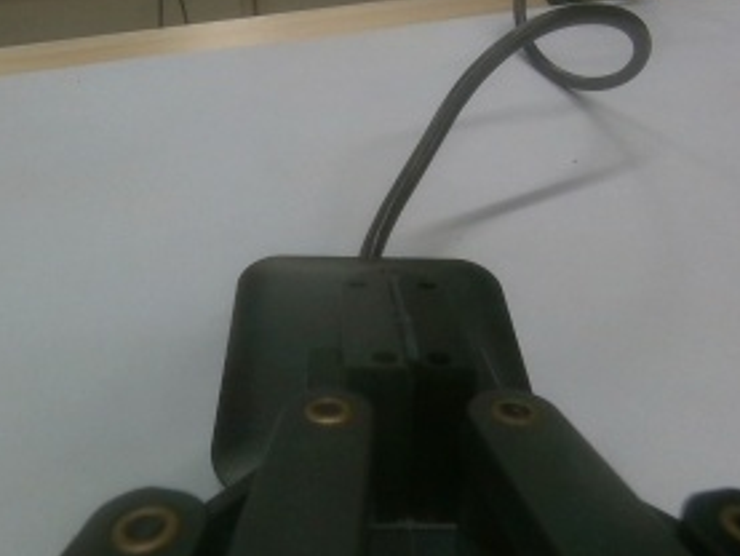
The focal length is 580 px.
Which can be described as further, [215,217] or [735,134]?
[735,134]

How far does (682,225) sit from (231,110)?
0.720ft

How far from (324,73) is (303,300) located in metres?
0.249

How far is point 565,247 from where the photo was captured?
23.7cm

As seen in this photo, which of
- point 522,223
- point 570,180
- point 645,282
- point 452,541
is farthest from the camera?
point 570,180

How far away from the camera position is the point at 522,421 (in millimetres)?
73

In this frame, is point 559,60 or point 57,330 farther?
point 559,60

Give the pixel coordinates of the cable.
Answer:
(439,132)

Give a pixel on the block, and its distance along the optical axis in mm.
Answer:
[300, 311], 114 mm

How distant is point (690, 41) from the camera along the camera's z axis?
0.392 meters

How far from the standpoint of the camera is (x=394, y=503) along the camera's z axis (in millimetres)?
81

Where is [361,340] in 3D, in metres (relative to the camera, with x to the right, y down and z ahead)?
(-0.001, 0.009, 0.087)

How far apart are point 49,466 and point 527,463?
152mm

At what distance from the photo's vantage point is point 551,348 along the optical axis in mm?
199

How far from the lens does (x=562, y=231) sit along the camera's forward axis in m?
0.245

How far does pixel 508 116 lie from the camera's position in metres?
0.309

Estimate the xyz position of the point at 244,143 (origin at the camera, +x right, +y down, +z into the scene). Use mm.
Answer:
(-61, -66, 279)

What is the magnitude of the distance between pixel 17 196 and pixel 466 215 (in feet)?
0.641

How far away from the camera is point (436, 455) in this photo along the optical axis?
0.268ft
